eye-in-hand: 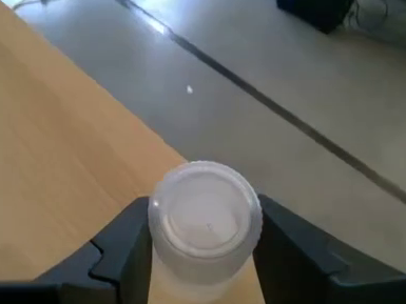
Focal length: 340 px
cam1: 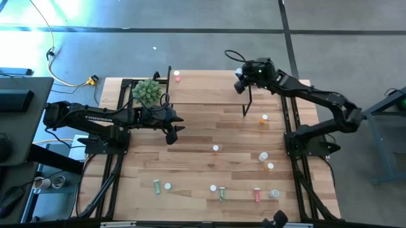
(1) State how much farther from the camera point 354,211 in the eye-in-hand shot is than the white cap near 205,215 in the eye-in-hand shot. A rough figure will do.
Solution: 1.5 m
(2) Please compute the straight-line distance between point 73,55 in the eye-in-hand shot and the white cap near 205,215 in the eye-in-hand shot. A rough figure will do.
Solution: 1.9 m
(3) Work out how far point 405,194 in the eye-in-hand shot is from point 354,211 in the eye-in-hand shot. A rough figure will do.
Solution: 0.3 m
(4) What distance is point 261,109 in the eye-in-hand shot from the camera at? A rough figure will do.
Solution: 1.8 m
